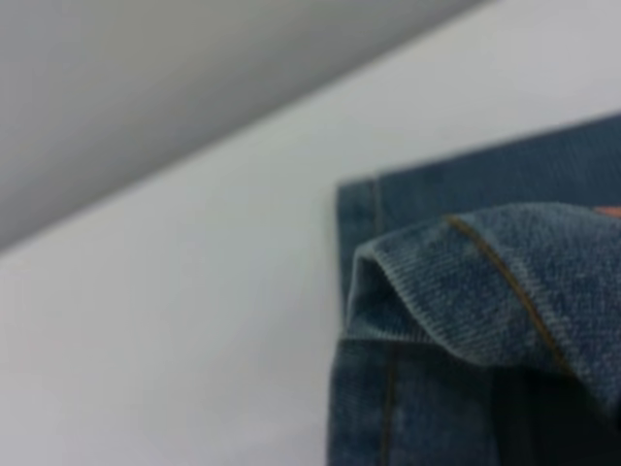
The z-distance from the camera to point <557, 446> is 85 mm.
